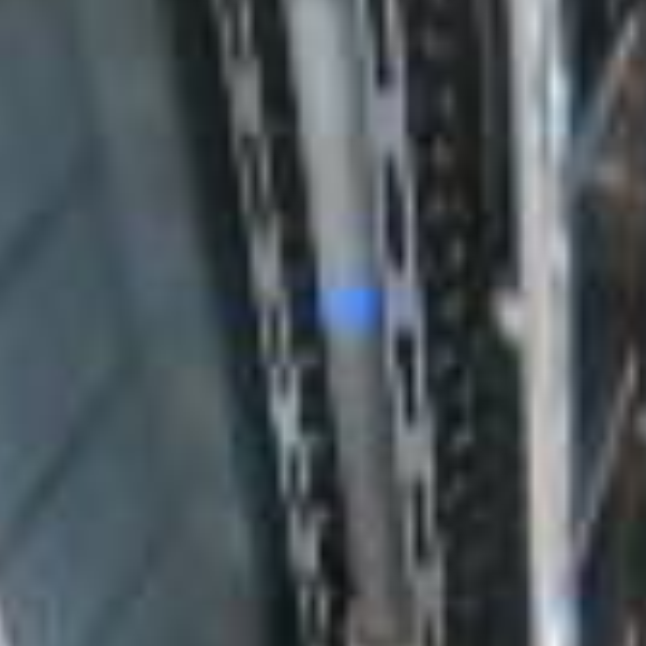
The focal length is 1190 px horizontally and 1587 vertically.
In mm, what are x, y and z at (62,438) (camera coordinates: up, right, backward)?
(-11, -34, -158)

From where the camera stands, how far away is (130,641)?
18.0 centimetres

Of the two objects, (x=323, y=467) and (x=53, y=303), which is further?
(x=323, y=467)

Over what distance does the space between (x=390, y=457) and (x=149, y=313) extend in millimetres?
53

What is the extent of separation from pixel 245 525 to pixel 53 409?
6.3 cm

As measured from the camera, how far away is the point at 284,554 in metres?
0.227

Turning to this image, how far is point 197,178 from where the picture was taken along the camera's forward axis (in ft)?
0.605

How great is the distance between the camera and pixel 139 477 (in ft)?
0.583

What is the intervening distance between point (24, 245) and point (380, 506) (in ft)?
0.285

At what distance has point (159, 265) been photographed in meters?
0.177

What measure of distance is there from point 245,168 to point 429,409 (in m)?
0.043

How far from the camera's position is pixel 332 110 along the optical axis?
0.183 m

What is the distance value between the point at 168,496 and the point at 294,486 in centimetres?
3.5

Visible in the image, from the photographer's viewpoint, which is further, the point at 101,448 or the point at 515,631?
the point at 515,631

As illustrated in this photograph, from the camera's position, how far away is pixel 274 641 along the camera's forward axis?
0.228 m

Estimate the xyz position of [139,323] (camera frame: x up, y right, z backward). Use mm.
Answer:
(0, -26, -174)

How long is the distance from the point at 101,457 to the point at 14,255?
3.0cm

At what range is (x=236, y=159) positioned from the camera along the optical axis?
0.194 meters

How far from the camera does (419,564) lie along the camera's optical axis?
0.693 feet

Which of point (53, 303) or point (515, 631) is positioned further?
point (515, 631)

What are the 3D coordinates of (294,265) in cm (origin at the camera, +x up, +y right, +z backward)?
(0.7, -0.5, -20.0)
